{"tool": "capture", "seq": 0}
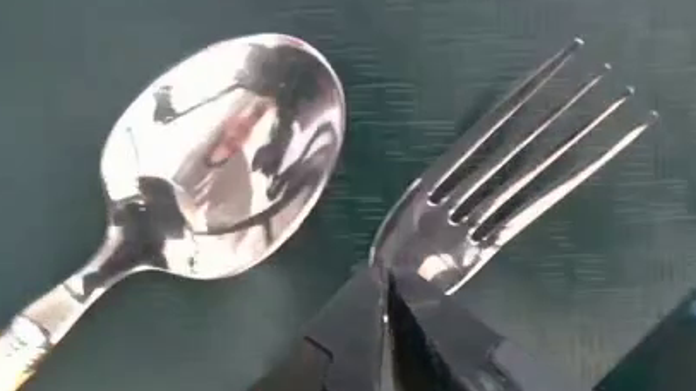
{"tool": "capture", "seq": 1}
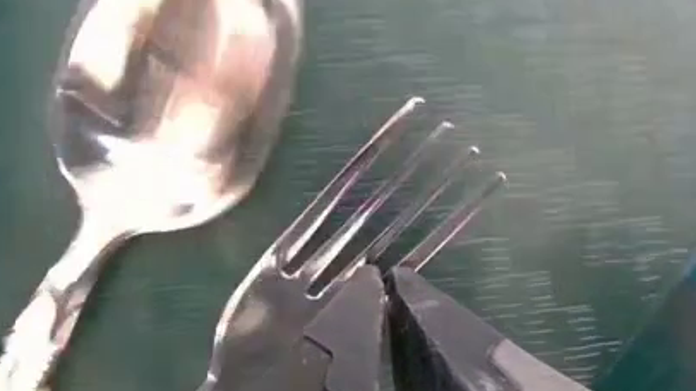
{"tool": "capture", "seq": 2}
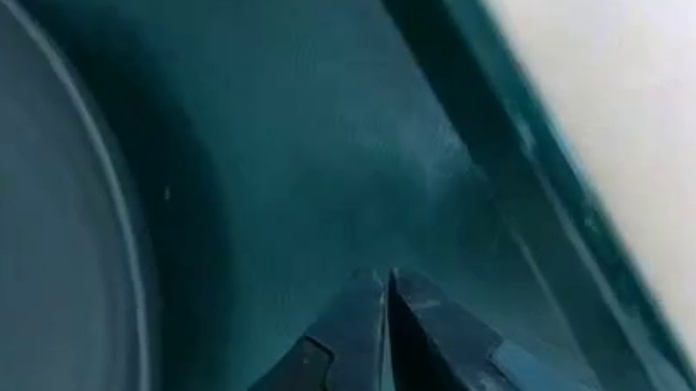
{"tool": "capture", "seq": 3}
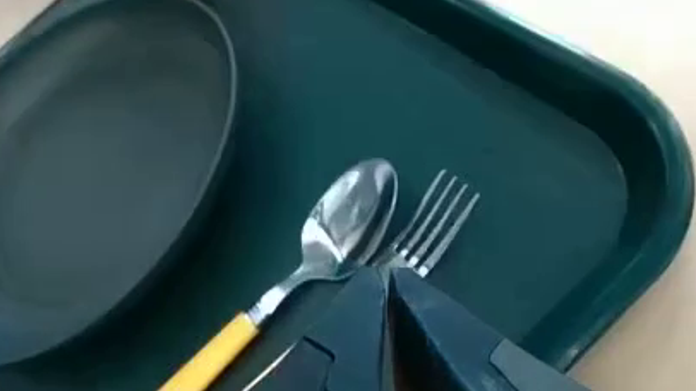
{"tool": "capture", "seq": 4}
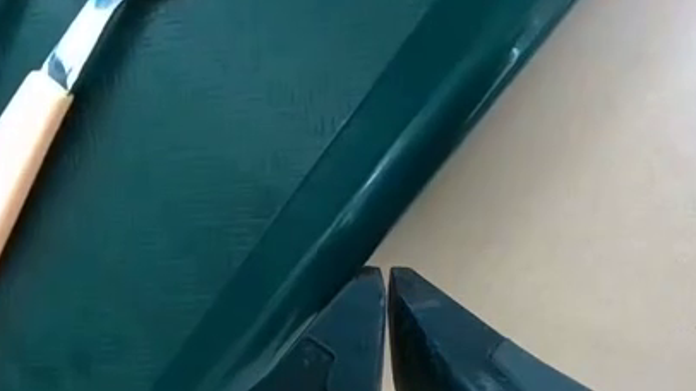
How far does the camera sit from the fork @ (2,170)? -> 0.151 m
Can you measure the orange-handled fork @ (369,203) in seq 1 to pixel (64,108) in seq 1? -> 0.065 m
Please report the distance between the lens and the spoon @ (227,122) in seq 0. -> 0.123 m
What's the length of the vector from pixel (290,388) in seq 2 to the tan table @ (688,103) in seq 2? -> 0.126 m
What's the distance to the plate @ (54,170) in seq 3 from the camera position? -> 0.388 m
